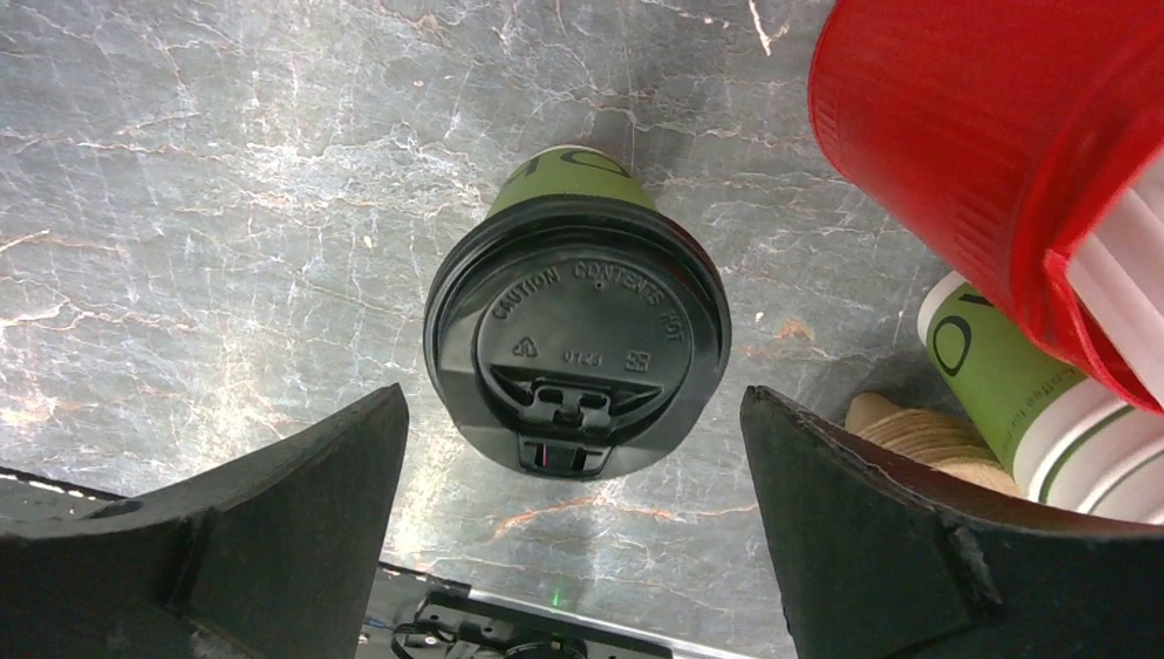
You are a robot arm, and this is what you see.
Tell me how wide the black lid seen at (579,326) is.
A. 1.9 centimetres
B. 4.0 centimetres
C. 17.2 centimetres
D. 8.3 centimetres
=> D. 8.3 centimetres
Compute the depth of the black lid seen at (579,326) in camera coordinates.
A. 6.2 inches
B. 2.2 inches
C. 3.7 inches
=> A. 6.2 inches
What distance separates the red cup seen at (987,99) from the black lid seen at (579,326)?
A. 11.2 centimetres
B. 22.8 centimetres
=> A. 11.2 centimetres
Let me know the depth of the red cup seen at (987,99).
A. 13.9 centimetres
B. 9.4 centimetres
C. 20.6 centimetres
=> A. 13.9 centimetres
